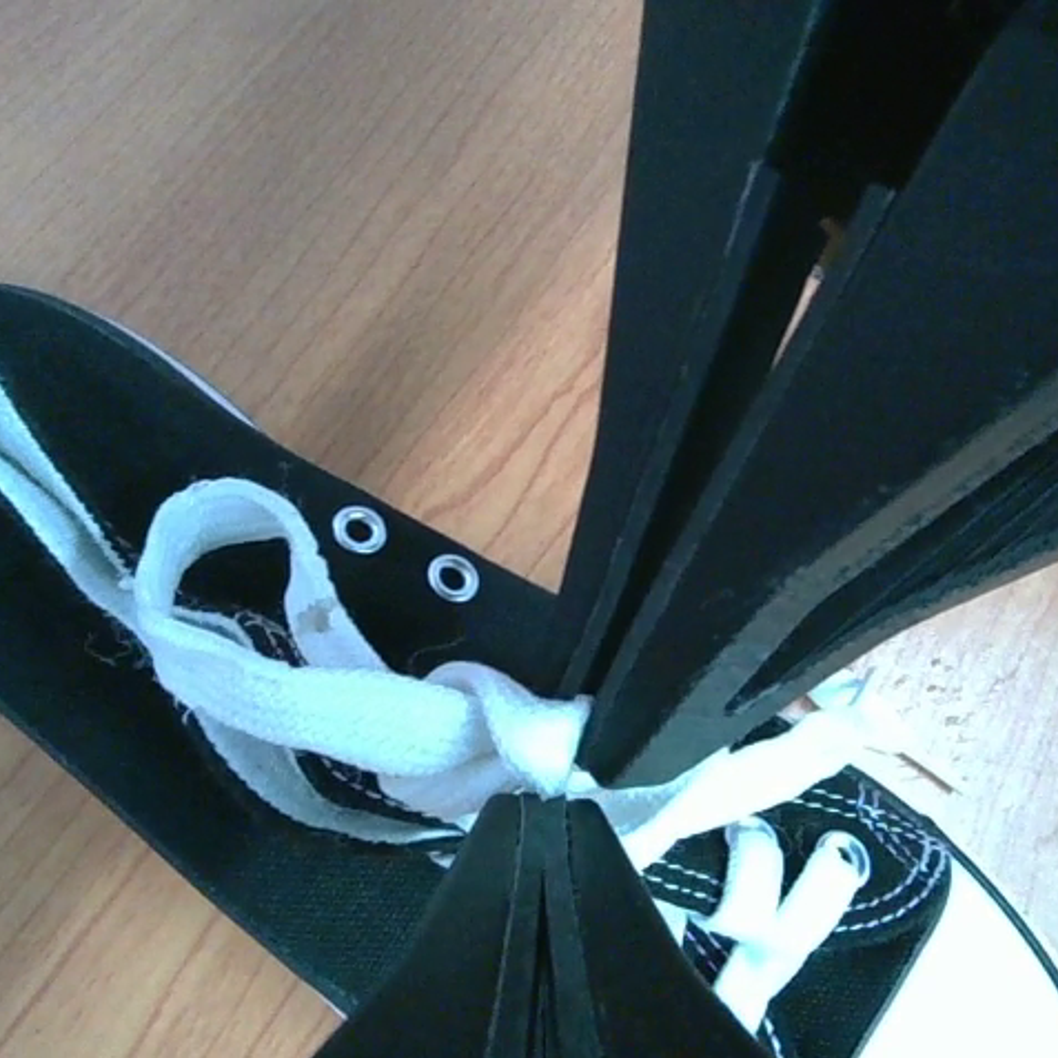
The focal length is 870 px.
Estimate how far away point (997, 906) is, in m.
0.155
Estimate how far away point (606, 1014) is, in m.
0.055
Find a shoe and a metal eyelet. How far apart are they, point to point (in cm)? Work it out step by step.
Shoe: at (89, 611), depth ≈ 12.8 cm
Metal eyelet: at (453, 577), depth ≈ 14.6 cm
Difference across the image ≈ 5.2 cm
Depth difference = 14.6 - 12.8 = 1.8 cm
Straight-line distance = √(difference across the image² + depth difference²) = √(5.2² + 1.8²) = 5.5 cm
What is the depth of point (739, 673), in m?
0.082
